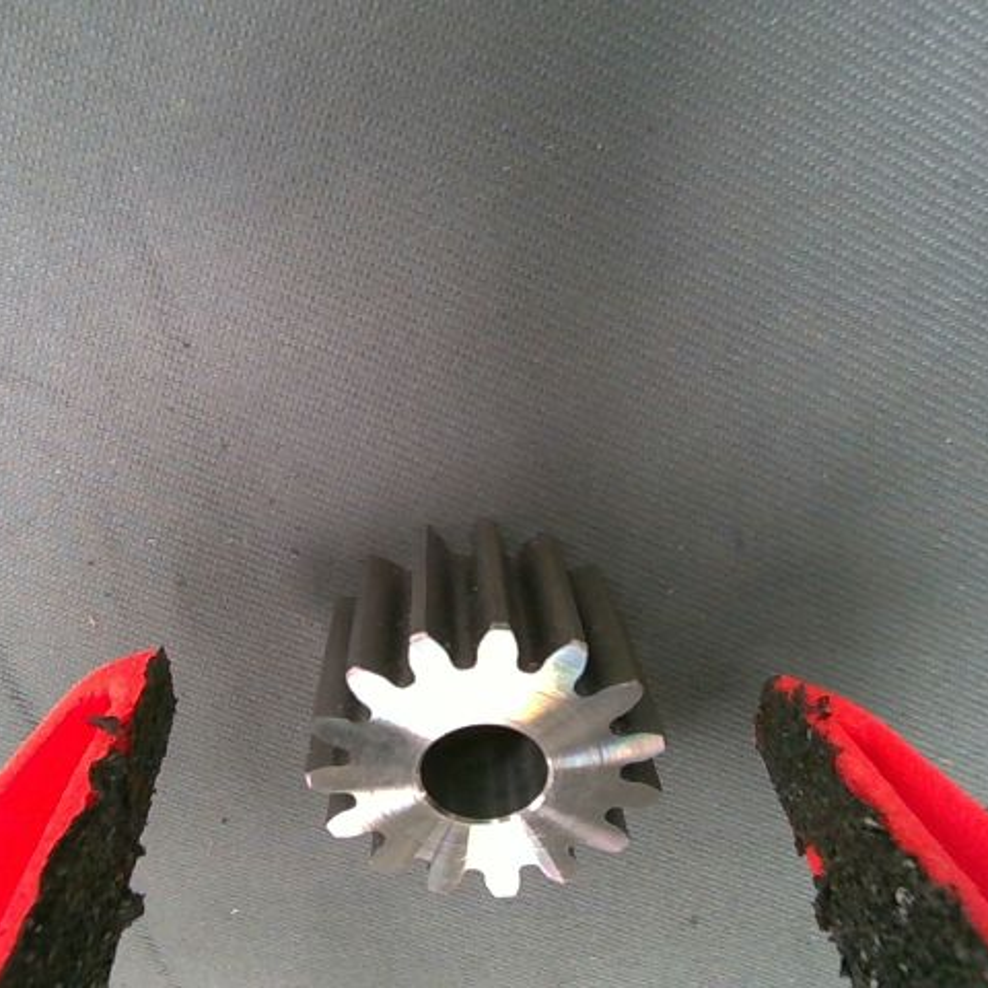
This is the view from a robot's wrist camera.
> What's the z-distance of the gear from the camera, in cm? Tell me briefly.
I'd say 8.8 cm.
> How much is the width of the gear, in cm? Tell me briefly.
Around 4.0 cm across.
